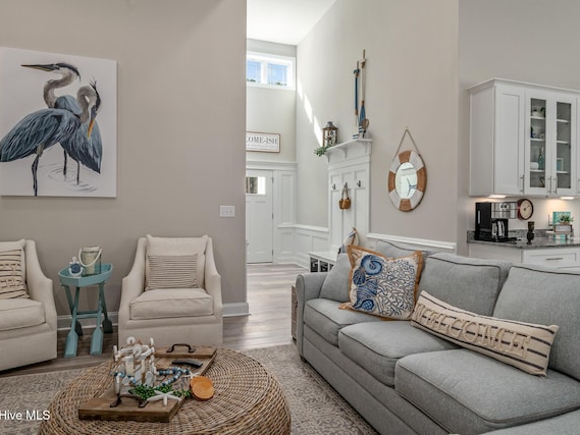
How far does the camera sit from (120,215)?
12.8 feet

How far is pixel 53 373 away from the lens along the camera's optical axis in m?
2.75

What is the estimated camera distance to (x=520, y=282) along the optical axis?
1.95 metres

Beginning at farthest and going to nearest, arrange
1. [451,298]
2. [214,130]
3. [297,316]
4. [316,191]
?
[316,191]
[214,130]
[297,316]
[451,298]

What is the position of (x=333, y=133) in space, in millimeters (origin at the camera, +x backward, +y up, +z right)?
(-6212, 1330, 696)

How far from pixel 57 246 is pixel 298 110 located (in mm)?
5552

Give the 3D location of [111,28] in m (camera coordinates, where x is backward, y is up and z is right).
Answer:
(-3.84, 1.88, -1.77)

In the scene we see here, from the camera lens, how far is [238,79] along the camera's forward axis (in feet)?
13.9

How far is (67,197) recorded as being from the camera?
3.71 meters

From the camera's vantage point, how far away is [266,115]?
7.96 metres

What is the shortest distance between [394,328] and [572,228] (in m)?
3.41

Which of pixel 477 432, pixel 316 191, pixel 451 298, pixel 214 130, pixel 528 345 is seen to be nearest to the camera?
pixel 477 432

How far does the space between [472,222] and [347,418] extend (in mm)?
2501

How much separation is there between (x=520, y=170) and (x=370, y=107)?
84.9 inches

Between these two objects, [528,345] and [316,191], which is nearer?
[528,345]

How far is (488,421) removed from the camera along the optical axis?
1.39 metres

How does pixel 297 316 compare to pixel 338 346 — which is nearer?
pixel 338 346

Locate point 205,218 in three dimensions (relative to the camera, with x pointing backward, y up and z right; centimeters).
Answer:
(-416, -1, -91)

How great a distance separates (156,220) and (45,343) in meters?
1.52

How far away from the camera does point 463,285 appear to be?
219 cm

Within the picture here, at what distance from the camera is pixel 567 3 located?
4.36 metres

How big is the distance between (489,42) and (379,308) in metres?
3.10

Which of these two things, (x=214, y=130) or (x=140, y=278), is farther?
(x=214, y=130)
